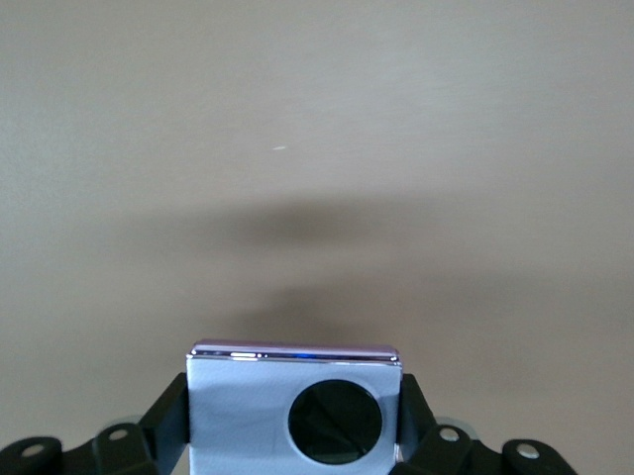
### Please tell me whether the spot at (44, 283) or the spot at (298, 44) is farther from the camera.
the spot at (44, 283)

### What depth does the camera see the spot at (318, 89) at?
about 23.1 cm

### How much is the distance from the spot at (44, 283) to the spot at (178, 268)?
about 9.7 cm

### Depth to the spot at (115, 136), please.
about 24.2 cm

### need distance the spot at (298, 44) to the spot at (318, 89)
about 2.8 cm

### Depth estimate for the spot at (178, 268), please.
about 25.8 cm

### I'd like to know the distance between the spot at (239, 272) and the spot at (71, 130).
about 13.9 cm

